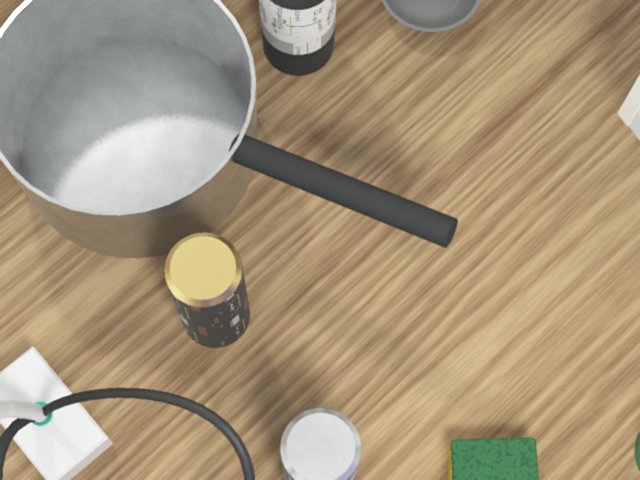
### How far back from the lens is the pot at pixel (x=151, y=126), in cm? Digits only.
104.5

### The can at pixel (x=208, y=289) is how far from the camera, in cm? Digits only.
86.9

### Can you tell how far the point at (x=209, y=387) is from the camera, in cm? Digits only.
98.4

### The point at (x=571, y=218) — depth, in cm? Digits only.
102.8

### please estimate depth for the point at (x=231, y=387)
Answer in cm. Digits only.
98.4

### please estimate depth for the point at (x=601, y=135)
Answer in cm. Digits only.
105.0

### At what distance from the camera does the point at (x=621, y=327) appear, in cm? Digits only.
100.1

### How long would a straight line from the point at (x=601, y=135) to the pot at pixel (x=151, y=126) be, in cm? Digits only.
36.8

